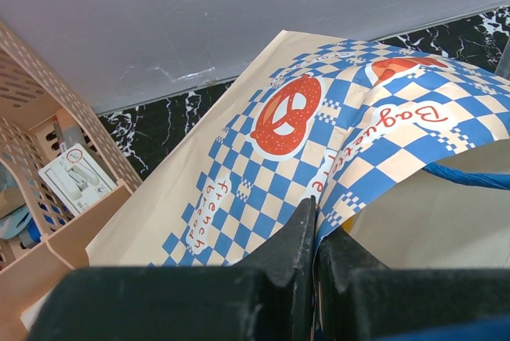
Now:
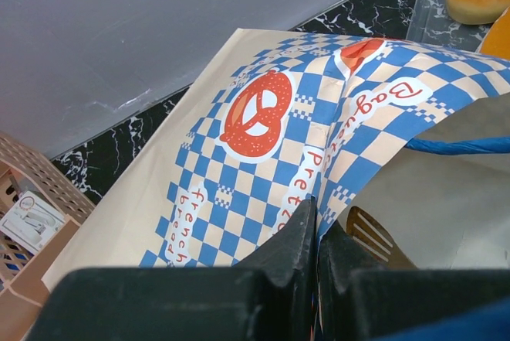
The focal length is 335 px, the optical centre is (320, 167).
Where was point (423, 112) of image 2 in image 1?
moved
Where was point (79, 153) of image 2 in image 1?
[129, 115]
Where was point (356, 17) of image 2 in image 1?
[440, 45]
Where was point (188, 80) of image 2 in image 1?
hidden
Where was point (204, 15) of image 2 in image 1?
[291, 7]
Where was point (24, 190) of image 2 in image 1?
[68, 140]
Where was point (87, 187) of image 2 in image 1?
[131, 152]
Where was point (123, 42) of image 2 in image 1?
[205, 15]
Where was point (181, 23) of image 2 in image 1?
[267, 10]
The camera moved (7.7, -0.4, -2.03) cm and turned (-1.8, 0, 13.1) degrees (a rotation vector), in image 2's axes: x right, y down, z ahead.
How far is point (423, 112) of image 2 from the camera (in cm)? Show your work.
Match in image 1: it moved, so can't triangulate
Estimated depth ≈ 11.7 cm
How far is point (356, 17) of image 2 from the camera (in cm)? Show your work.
Match in image 1: (440, 45)
Lens distortion: small
With the camera's turn undone = (440, 45) rotated by (1.8, 0, -13.1) degrees = (409, 9)
Parallax in x = 409 - 356 = 53 px
Pixels from centre = 409 - 320 = 89 px
Depth = (focal length · move right - pixels from centre · move ahead) / parallax = (335 · 7.7 - 89 · (-2.03)) / 53 = (2579.5 - (-180.67)) / 53 = 2760.17 / 53 = 52.1 cm
